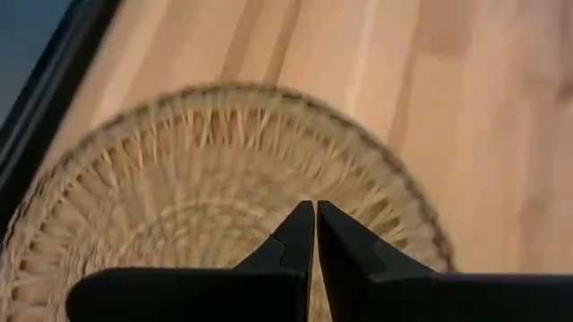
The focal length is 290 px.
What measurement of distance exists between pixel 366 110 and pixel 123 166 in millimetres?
210

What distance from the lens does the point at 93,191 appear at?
0.801ft

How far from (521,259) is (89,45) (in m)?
0.409

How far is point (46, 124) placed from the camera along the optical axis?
0.266 meters

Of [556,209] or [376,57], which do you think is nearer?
[556,209]

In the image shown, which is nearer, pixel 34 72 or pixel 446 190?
pixel 446 190

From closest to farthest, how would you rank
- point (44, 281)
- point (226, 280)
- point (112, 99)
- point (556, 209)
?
point (226, 280)
point (556, 209)
point (44, 281)
point (112, 99)

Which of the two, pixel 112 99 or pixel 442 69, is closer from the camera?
pixel 442 69

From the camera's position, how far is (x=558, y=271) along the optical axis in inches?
7.26

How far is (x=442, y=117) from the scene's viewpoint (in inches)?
8.68

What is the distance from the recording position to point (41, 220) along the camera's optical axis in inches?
9.48

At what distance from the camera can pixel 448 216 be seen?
7.98 inches

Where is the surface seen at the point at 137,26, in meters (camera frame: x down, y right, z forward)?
(-0.139, -0.153, 0.289)

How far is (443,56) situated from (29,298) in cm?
38.3

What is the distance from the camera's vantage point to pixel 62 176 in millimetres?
249

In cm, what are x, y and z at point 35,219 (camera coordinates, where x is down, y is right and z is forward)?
(4.7, -21.4, 24.2)

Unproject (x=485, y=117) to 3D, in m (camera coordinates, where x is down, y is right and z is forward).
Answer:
(-0.035, 0.146, 0.214)

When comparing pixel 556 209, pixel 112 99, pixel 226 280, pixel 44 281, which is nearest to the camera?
pixel 226 280

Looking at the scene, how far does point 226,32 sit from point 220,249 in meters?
0.196

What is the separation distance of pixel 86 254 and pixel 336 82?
0.809 ft

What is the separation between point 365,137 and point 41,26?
0.342 m

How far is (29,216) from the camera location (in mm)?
243

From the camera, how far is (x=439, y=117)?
0.221m
